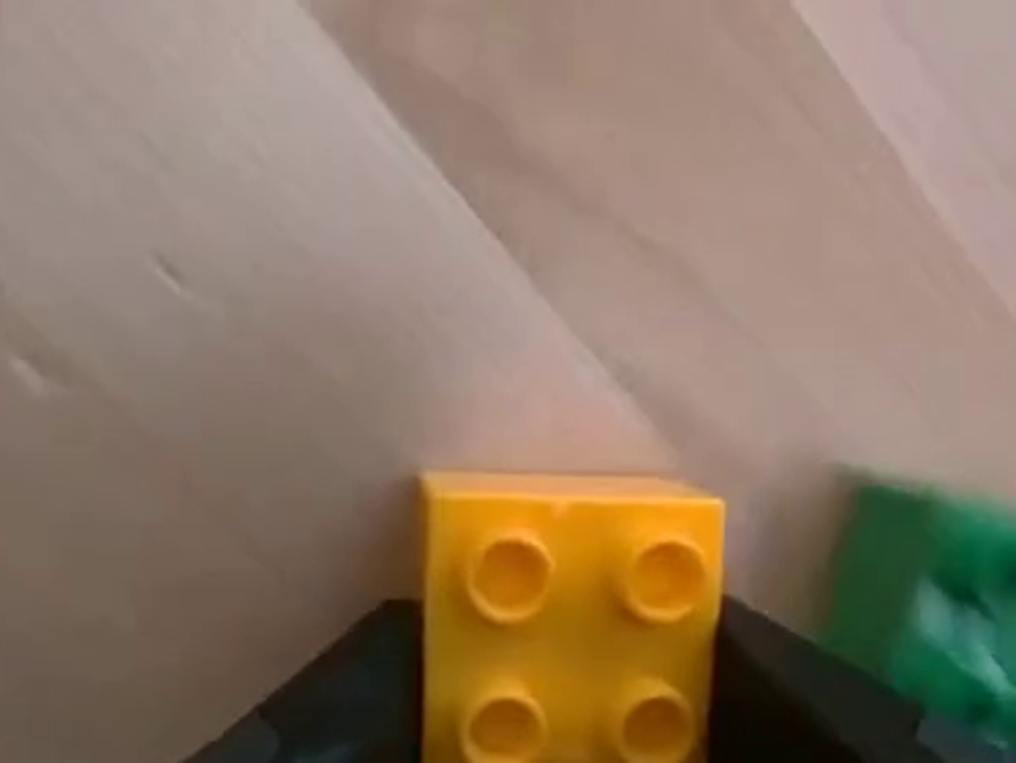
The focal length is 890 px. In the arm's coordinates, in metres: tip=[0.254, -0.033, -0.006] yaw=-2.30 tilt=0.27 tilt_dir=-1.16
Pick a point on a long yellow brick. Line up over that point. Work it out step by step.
Long yellow brick: pixel (565, 715)
Going straight down, the gripper lands at: (567, 642)
Error right in the image ≈ -0.003 m
Error up in the image ≈ -0.003 m
Image right, in the arm's axes = (cos(yaw), sin(yaw)) = (cos(-2.30), sin(-2.30)) = (-0.666, -0.746)
Image up, in the arm's axes = (-sin(yaw), cos(yaw)) = (0.746, -0.666)
Move = error right × image right + error up × image up = -0.003 × (-0.666, -0.746) + (-0.003) × (0.746, -0.666) = (0.000, 0.004) m
New position = tip + move = (0.254, -0.033) + (0.000, 0.004) = (0.254, -0.029) m
Distance to move = √(0.000² + 0.004²) = 0.004 m
Lined up before the move (within 0.02 m)? 0.004 < 0.02, so yes
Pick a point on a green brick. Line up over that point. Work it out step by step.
Green brick: pixel (990, 633)
Going straight down, the gripper lands at: (567, 642)
Error right in the image ≈ 0.046 m
Error up in the image ≈ 0.004 m
Image right, in the arm's axes = (cos(yaw), sin(yaw)) = (cos(-2.30), sin(-2.30)) = (-0.666, -0.746)
Image up, in the arm's axes = (-sin(yaw), cos(yaw)) = (0.746, -0.666)
Move = error right × image right + error up × image up = 0.046 × (-0.666, -0.746) + 0.004 × (0.746, -0.666) = (-0.028, -0.037) m
New position = tip + move = (0.254, -0.033) + (-0.028, -0.037) = (0.226, -0.070) m
Distance to move = √((-0.028)² + (-0.037)²) = 0.046 m
Lined up before the move (within 0.02 m)? 0.046 ≥ 0.02, so no
